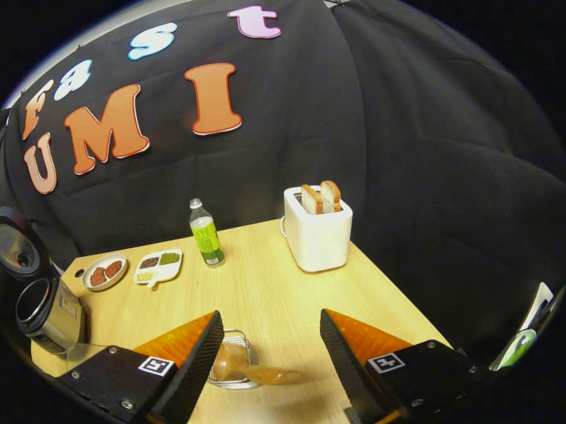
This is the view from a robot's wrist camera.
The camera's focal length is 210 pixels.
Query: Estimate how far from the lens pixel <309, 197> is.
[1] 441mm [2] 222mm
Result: [1] 441mm
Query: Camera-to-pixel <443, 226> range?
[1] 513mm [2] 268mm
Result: [1] 513mm
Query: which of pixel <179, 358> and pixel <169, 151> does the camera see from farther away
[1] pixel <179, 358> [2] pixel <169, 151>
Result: [2] pixel <169, 151>
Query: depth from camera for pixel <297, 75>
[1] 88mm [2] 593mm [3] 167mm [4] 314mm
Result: [2] 593mm
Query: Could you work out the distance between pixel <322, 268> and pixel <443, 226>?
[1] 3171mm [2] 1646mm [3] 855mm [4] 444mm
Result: [4] 444mm
